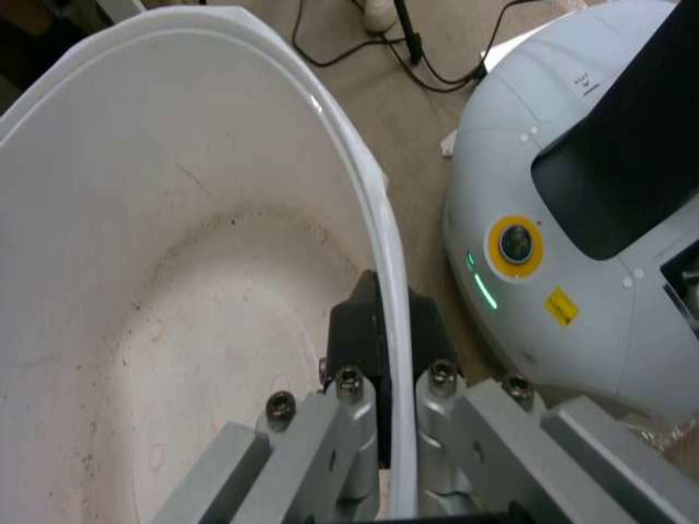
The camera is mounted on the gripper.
### what is the distance from camera to the point at (590, 68) minus the distance to the white container located at (145, 240)
Answer in centimeters. Just the number.
39.2

### Camera-to-point at (445, 258) range (centimeters)? Just the number.
85.5

### how far away is the point at (670, 254) from the camera in this shot
Answer in centimeters. Just the number.
50.9

### depth check: the point at (116, 455) beyond the point at (561, 284)? Write 1 for yes and 0 for no.
0

### Going by depth from the camera, is the point at (406, 97) the nearer one relative to the point at (258, 276)? Write 1 for yes and 0 for no.
0

